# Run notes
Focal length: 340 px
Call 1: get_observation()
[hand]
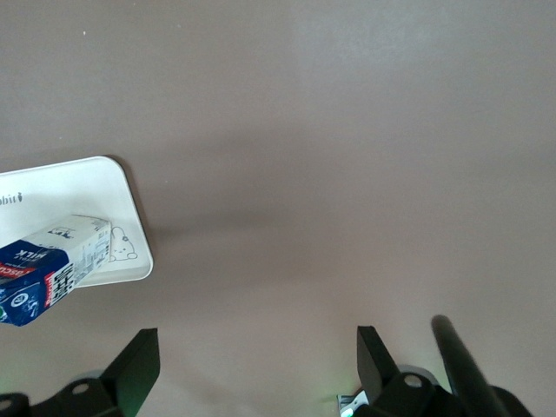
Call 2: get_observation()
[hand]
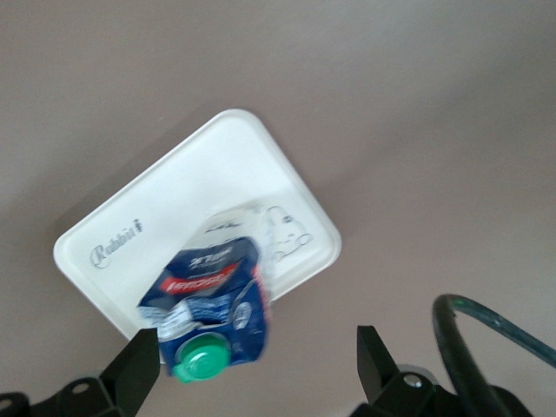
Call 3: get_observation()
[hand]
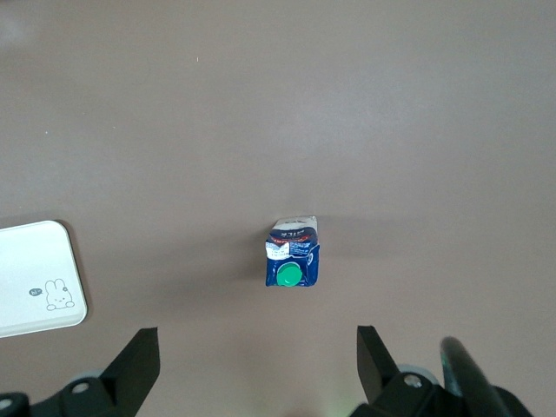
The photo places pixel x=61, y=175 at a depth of 650 millimetres.
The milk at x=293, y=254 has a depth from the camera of 448 millimetres.
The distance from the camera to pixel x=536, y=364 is 654 millimetres.
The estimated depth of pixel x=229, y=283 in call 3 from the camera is 662 millimetres.
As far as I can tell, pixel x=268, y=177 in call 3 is 632 millimetres from the camera.
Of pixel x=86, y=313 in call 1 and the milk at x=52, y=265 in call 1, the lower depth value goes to the milk at x=52, y=265 in call 1.
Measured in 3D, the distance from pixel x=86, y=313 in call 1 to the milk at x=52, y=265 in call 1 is 245 millimetres.
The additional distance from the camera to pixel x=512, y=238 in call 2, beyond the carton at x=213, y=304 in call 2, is 200 millimetres.
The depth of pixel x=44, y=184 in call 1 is 535 millimetres.
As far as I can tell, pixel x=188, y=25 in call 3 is 603 millimetres from the camera.
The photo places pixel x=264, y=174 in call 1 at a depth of 516 millimetres.
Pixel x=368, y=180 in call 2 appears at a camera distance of 392 millimetres.
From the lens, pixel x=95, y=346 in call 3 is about 692 millimetres away.
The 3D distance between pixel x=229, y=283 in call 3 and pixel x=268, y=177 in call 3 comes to 221 millimetres.
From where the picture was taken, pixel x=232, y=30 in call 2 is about 347 millimetres away.
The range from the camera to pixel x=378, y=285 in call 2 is 430 millimetres.
